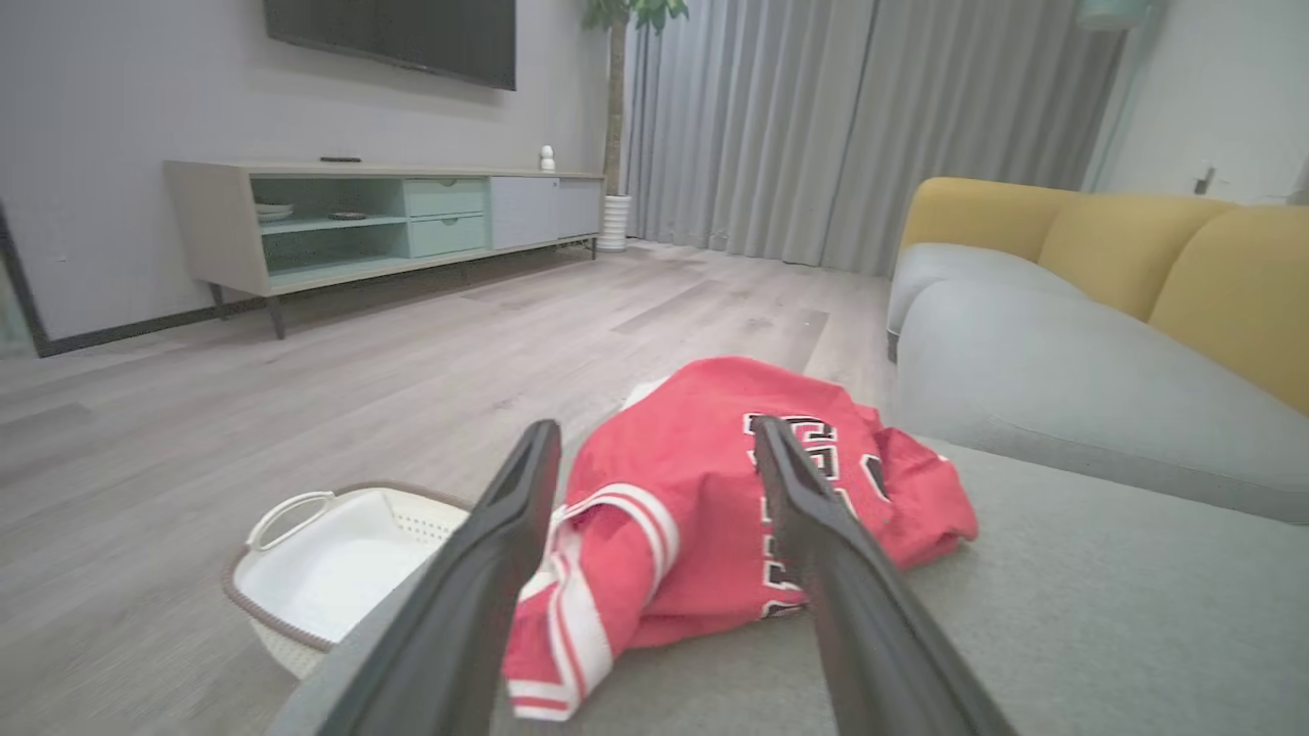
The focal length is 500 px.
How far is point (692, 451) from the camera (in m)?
0.27
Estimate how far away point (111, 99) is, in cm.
126.2
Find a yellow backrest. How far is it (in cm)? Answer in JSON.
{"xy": [1120, 233], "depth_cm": 157.7}
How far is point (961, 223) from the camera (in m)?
2.54
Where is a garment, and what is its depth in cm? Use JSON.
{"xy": [661, 573], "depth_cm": 23.0}
